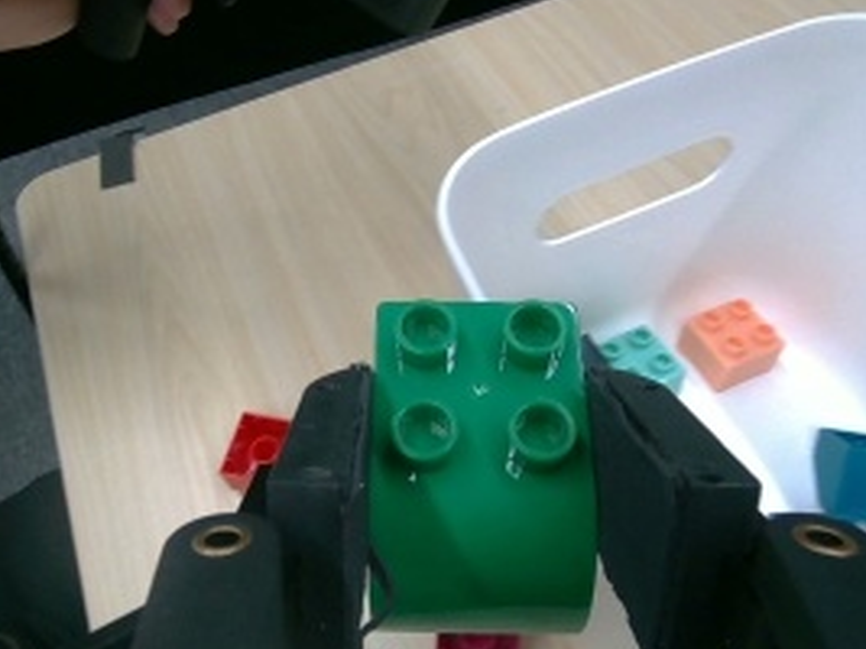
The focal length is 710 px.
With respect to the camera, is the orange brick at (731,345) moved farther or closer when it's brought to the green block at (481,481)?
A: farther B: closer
B: closer
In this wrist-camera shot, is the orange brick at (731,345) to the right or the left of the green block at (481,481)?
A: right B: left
A: right
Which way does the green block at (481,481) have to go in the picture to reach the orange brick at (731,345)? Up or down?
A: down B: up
B: up
